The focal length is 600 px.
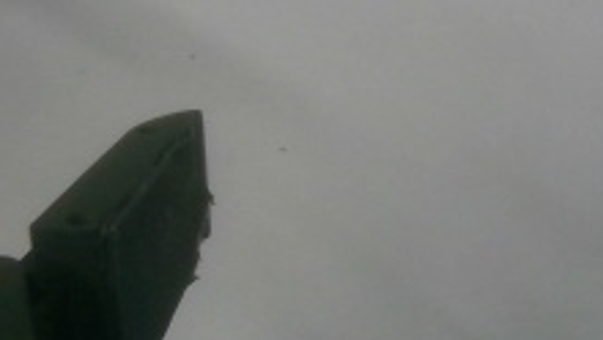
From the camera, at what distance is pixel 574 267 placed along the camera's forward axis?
0.188 meters

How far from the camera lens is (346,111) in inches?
9.28

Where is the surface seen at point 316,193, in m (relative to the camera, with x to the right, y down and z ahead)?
(0.006, 0.008, 0.217)

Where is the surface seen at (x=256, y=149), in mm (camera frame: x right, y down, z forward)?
(-17, -8, 231)

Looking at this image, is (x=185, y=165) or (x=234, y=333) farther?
(x=234, y=333)

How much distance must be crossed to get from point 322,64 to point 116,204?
0.618 feet

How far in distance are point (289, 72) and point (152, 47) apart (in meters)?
0.065

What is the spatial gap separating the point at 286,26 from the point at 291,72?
2.9cm

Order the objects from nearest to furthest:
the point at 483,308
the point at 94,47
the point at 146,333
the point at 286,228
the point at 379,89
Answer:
the point at 146,333, the point at 483,308, the point at 286,228, the point at 379,89, the point at 94,47

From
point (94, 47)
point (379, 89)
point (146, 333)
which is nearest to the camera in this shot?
point (146, 333)

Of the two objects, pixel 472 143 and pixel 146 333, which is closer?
pixel 146 333

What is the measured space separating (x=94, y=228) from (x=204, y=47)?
0.679 ft

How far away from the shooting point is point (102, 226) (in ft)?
0.227

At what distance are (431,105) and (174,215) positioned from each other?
16.5cm

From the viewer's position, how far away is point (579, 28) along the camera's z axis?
9.57 inches

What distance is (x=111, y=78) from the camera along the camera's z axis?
0.860ft

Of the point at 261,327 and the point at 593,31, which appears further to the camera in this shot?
the point at 593,31

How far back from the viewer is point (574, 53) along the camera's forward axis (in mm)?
236

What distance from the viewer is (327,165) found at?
223mm

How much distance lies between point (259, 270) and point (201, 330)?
0.083 feet

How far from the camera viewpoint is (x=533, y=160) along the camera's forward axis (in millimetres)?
212

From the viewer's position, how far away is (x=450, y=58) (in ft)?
0.800

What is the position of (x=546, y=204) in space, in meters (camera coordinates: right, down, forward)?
(0.085, 0.012, 0.201)
